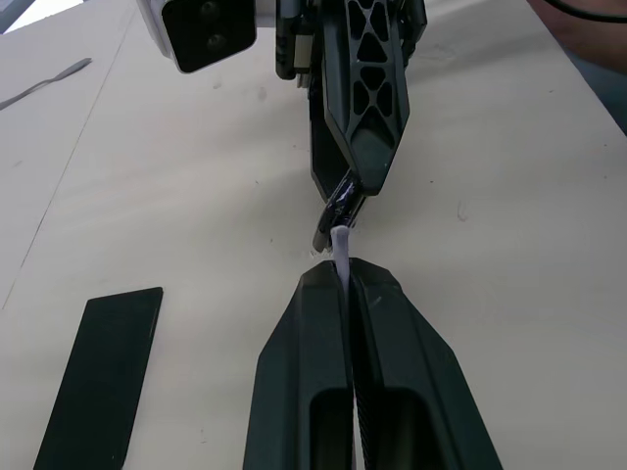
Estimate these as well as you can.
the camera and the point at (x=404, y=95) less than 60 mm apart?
no

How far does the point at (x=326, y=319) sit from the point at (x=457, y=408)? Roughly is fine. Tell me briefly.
It comes to 25 mm.

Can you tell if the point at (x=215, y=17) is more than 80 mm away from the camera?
yes

